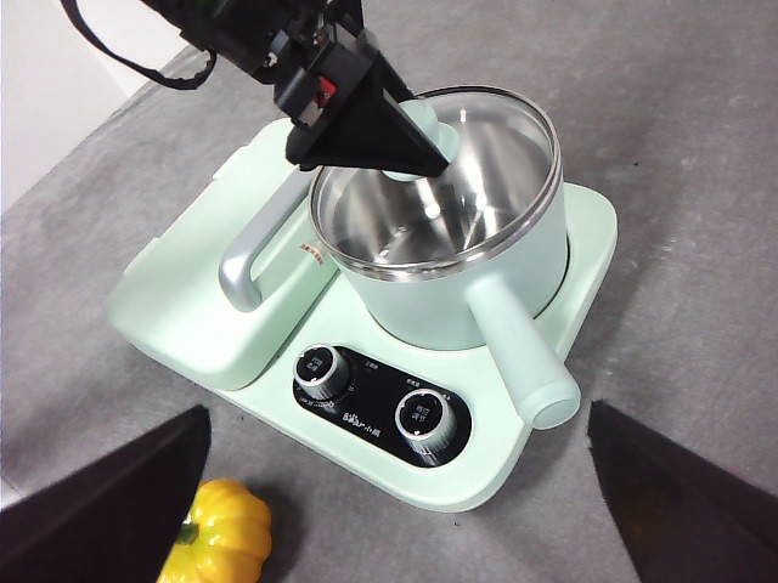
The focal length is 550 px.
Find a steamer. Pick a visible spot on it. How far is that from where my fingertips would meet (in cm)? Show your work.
Where the fingertips would meet: at (403, 421), depth ~ 12.3 cm
Steamer: at (486, 293), depth ~ 29.8 cm
Ahead = object depth - fingertip depth = 29.8 - 12.3 = 17.5 cm
Right of the fingertips ~ 4.7 cm
Down from the fingertips ~ -2.8 cm
Straight-line distance = sqrt(ahead**2 + right**2 + down**2) = sqrt(17.5**2 + 4.7**2 + (-2.8)**2) = 18.3 cm
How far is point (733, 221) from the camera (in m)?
0.416
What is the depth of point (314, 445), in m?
0.358
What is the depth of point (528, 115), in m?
0.313
